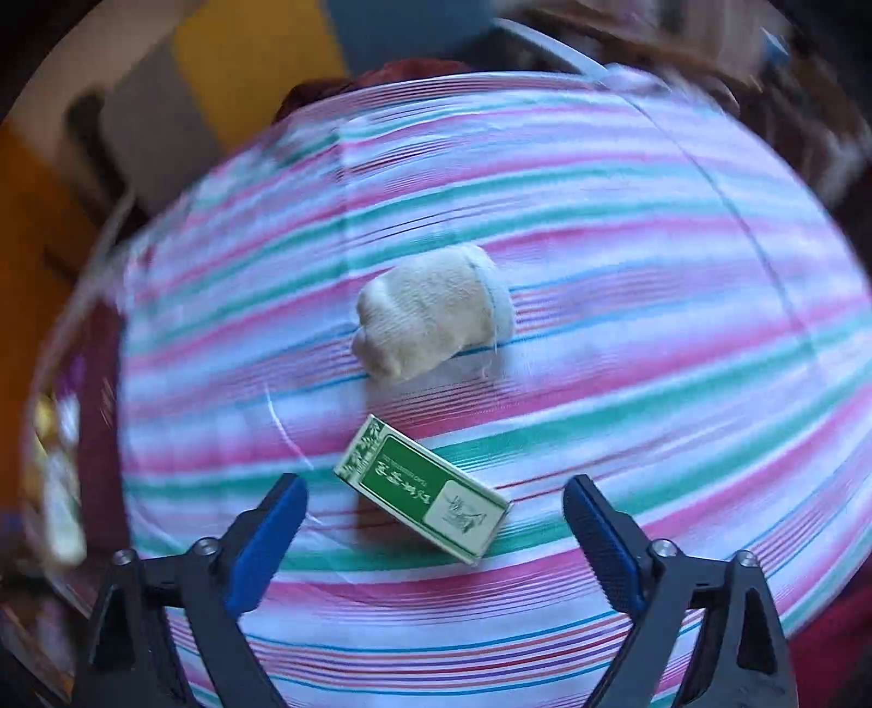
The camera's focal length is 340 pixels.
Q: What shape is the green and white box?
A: It is a long rectangular box.
Q: How wide should I open the fingers to get around the cream rolled sock at (431, 311)? (Unit: inches) Round it.
A: Somewhere near 3 in.
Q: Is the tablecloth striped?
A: Yes, it's striped.
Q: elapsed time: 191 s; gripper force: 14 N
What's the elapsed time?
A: 191 s
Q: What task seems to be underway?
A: A gripper seems to be reaching for items on a cloth-covered table.
